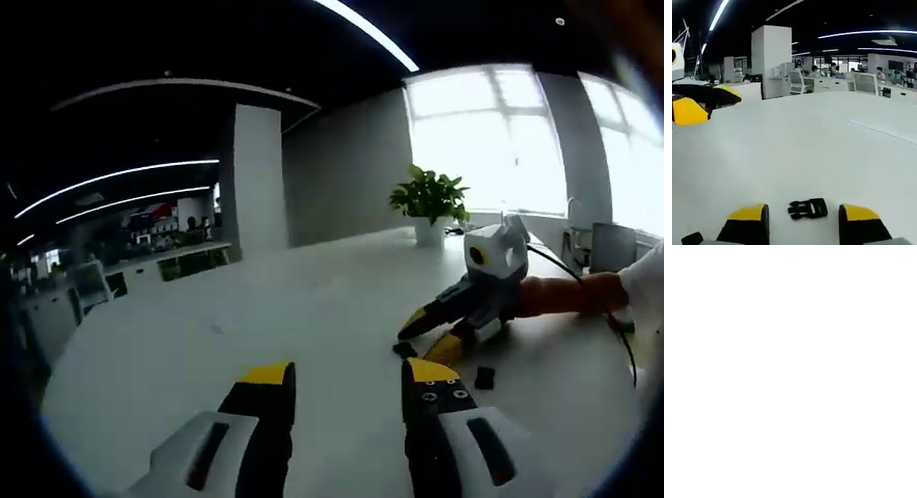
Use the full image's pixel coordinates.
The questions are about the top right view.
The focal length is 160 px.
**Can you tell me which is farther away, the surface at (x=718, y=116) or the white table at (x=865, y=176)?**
the surface at (x=718, y=116)

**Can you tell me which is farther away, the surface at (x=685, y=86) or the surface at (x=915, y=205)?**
the surface at (x=685, y=86)

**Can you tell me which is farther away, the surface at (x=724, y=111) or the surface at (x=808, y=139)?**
the surface at (x=724, y=111)

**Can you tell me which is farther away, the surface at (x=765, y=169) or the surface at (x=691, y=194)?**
the surface at (x=765, y=169)

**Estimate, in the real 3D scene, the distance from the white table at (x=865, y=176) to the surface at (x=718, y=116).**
0.455 m

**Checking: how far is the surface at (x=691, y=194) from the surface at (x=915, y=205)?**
0.242 m

